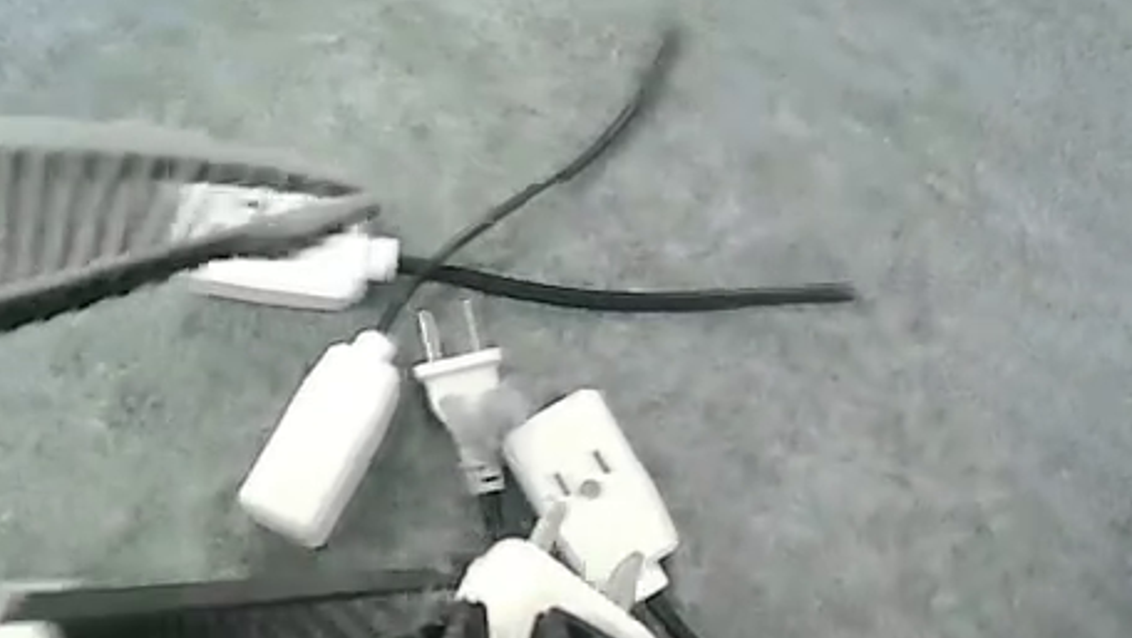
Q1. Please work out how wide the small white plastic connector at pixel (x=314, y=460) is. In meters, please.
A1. 0.024 m.

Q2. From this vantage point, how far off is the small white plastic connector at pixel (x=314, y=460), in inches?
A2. 10.9 in.

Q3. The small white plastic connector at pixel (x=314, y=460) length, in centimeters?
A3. 5.7 cm.

